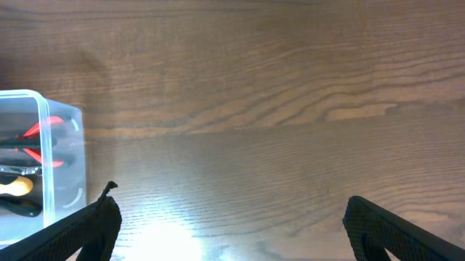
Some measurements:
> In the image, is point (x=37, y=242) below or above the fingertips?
Below.
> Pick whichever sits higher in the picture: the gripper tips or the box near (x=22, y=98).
The box near (x=22, y=98).
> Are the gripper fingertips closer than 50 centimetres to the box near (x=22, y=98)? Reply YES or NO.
YES.
